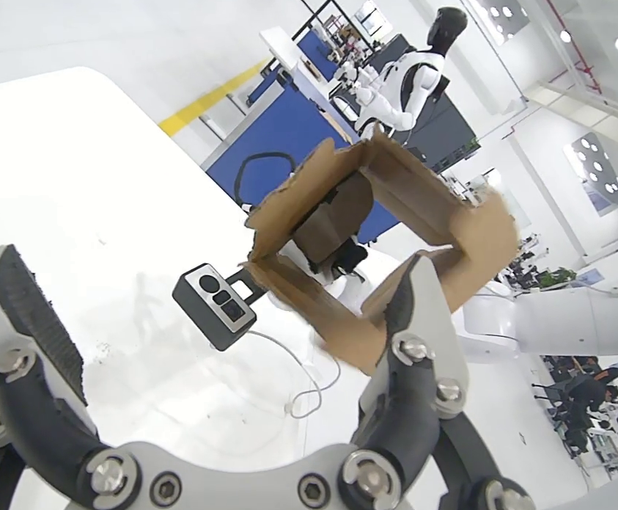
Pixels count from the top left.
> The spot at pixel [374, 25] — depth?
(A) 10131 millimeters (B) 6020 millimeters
(B)
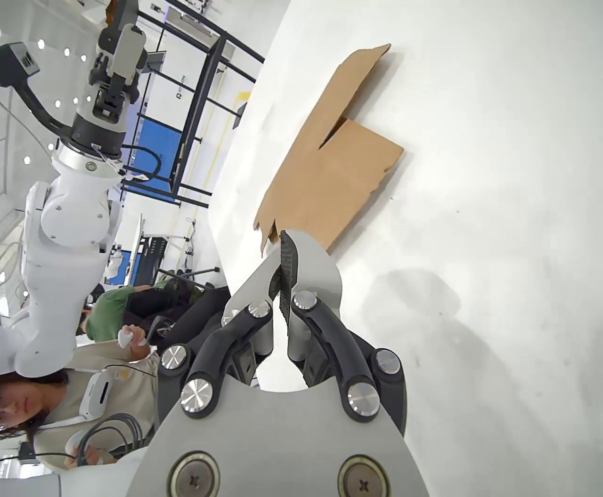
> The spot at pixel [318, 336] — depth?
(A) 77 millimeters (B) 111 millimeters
(A)
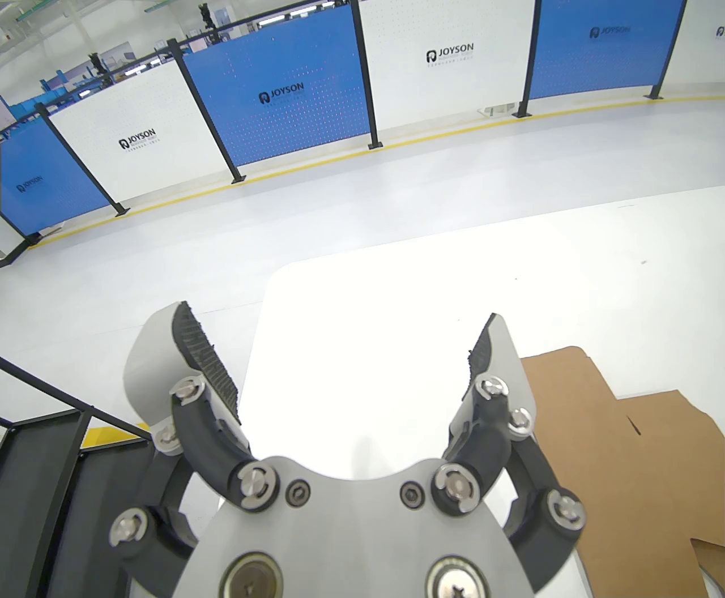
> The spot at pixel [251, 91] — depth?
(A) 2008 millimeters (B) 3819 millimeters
(A)
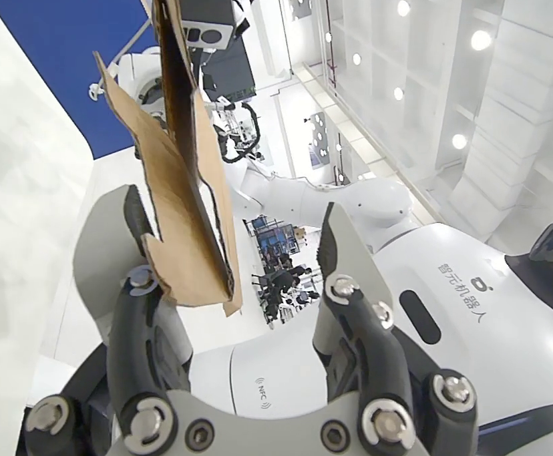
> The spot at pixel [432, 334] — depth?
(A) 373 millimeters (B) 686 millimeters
(A)
